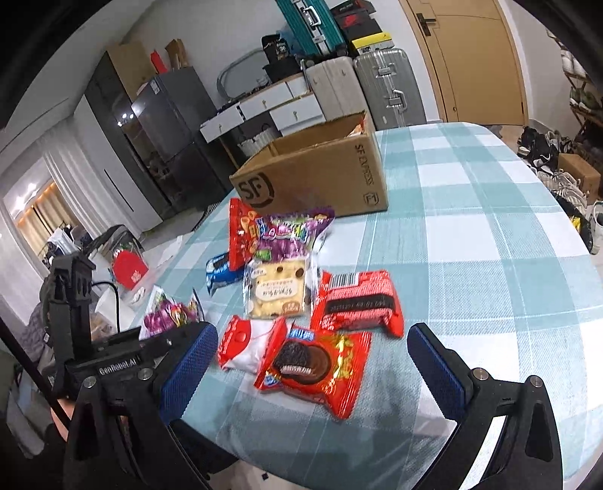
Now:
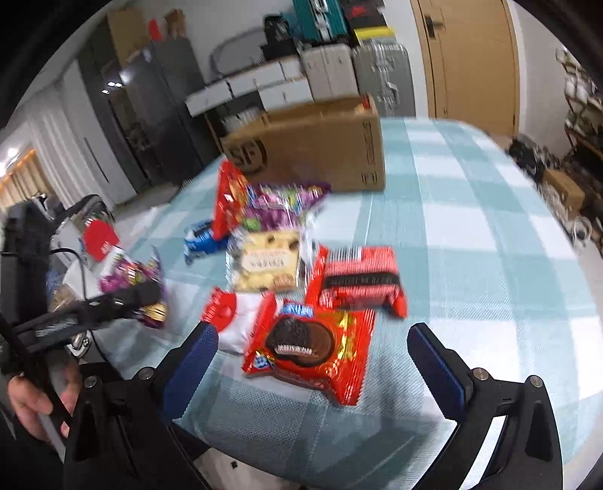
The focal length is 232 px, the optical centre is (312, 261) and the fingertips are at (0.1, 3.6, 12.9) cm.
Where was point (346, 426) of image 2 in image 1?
[344, 435]
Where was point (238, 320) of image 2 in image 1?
[252, 344]
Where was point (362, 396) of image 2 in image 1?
[359, 409]
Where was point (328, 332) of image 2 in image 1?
[325, 354]
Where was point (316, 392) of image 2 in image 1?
[319, 406]
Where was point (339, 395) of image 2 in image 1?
[335, 409]
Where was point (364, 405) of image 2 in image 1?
[361, 417]
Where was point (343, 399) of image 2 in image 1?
[338, 413]
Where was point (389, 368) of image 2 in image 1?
[385, 383]
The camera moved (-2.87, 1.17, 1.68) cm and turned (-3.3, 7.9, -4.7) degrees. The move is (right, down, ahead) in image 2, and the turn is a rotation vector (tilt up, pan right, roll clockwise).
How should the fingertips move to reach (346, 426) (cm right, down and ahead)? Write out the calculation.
In image 1: (344, 435)
Lens distortion: large, but it mostly cancels out here
With the camera's turn undone = (344, 435) rotated by (3.3, -7.9, 4.7) degrees = (298, 415)
Disparity in x = 298 - 346 = -48 px
Pixels from centre = 298 - 312 = -14 px
Depth = (focal length * move right - pixels from centre * move ahead) / disparity = (232 * (-2.87) - (-14) * 1.68) / (-48) = (-665.84 - (-23.52)) / (-48) = -642.32 / (-48) = 13.4 cm
Right of the camera ≈ 2.4 cm
Down from the camera ≈ 11.8 cm
From the fingertips = (right, down, depth) - fingertips = (2.4, 11.8, 13.4) - (0.1, 3.6, 12.9) = (2.3, 8.2, 0.5) cm
Between the fingers? no
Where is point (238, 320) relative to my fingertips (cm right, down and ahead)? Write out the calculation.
In image 1: (252, 344)
Lens distortion: small
With the camera's turn undone = (252, 344) rotated by (3.3, -7.9, 4.7) degrees = (211, 326)
Disparity in x = 211 - 238 = -27 px
Pixels from centre = 211 - 312 = -101 px
Depth = (focal length * move right - pixels from centre * move ahead) / disparity = (232 * (-2.87) - (-101) * 1.68) / (-27) = (-665.84 - (-169.68)) / (-27) = -496.16 / (-27) = 18.4 cm
Right of the camera ≈ -6.2 cm
Down from the camera ≈ 5.0 cm
From the fingertips = (right, down, depth) - fingertips = (-6.2, 5.0, 18.4) - (0.1, 3.6, 12.9) = (-6.3, 1.4, 5.5) cm
Between the fingers? no
